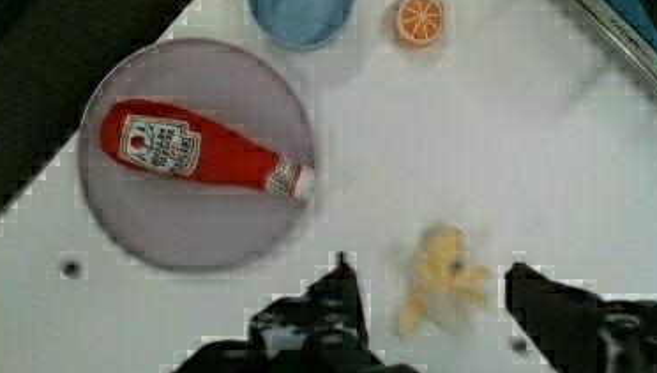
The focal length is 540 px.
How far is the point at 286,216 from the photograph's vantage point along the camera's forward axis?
1.920 feet

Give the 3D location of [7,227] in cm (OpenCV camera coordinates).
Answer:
(-34.1, 4.3, 58.3)

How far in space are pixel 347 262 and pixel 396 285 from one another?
0.059m

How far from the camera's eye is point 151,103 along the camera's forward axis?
55.2 cm

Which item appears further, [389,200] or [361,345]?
[389,200]

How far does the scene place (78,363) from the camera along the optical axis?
582 mm

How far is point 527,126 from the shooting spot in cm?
59.5

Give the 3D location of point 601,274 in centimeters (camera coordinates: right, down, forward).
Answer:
(29.5, 9.6, 59.2)

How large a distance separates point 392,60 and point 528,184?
199 mm

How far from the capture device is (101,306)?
0.583m

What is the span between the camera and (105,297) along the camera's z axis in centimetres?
58.4

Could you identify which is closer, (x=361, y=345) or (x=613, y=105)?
(x=361, y=345)

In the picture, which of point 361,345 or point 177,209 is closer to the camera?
point 361,345

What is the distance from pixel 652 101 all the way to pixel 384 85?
0.295 meters

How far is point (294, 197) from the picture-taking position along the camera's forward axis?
0.572m

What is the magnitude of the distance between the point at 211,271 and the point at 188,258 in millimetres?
27

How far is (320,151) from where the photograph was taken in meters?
0.591

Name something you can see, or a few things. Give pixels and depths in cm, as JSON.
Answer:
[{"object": "banana", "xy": [440, 278], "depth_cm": 59.0}, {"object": "white table", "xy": [493, 142], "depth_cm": 59.3}]
